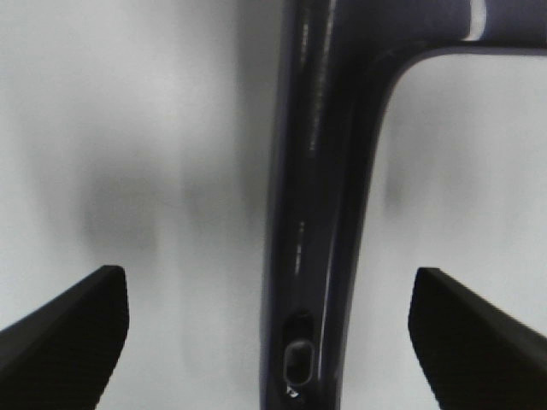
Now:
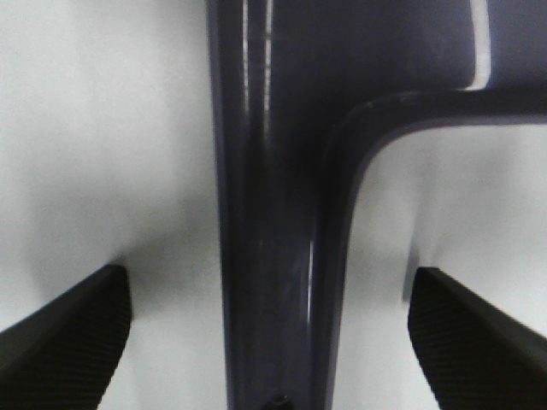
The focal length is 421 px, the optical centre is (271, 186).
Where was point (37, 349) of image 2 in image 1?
on the gripper
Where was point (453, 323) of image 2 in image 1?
on the gripper
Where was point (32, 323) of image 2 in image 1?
on the gripper
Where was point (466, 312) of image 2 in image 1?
on the gripper
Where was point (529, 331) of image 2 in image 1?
on the gripper
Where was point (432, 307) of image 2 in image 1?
on the gripper
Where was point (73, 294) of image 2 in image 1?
on the gripper
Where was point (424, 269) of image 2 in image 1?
on the gripper
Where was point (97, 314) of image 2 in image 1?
on the gripper
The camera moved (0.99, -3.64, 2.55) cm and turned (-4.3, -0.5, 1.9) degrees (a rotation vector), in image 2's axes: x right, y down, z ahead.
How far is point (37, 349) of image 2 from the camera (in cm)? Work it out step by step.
In image 1: it moves with the camera, so can't triangulate
Depth: about 7.5 cm
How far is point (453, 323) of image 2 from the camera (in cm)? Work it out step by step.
In image 1: it moves with the camera, so can't triangulate
Depth: about 9.8 cm
